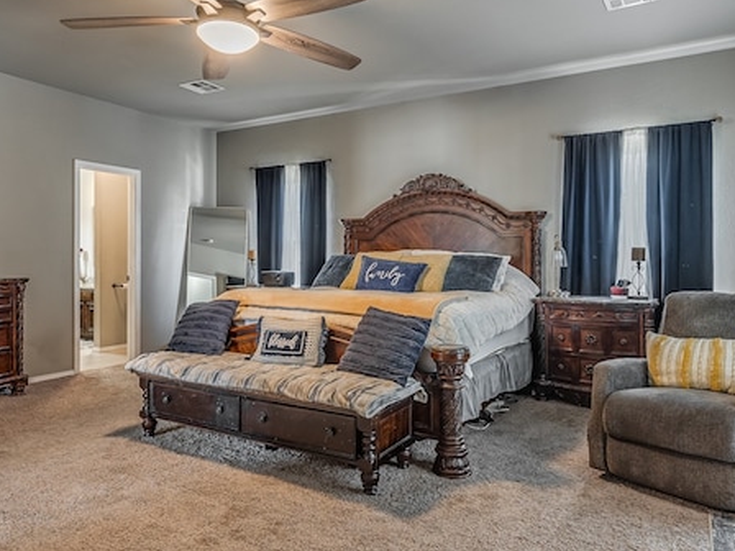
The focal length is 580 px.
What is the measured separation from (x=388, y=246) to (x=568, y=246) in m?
1.77

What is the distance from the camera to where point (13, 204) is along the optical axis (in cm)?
518

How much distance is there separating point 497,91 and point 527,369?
8.55 feet

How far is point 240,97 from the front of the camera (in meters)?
5.88

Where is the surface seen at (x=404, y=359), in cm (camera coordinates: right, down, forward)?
(20, 45, 309)

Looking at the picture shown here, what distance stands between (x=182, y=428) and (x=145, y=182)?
11.8ft

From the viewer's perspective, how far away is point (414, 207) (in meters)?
5.76

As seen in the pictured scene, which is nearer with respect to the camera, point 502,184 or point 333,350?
point 333,350

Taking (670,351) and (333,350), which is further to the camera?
(333,350)

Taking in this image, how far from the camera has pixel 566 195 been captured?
16.5 ft

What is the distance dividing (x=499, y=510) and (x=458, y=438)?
1.68 feet

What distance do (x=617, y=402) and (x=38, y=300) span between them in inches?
198

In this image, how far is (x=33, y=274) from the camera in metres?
5.36

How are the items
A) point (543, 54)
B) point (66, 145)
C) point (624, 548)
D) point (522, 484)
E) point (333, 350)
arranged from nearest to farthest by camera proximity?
point (624, 548) < point (522, 484) < point (333, 350) < point (543, 54) < point (66, 145)

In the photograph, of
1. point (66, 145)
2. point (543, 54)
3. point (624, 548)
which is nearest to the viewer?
point (624, 548)

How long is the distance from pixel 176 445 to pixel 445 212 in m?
3.27

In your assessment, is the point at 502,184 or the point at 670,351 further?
the point at 502,184

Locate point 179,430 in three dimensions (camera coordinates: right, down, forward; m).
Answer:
(-1.23, 1.02, 3.79)

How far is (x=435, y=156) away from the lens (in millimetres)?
5754

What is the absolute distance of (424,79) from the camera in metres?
5.28

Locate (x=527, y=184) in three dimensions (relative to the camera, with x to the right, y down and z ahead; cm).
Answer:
(146, -84, 528)

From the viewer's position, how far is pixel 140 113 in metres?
6.38

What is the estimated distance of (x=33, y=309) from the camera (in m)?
5.35
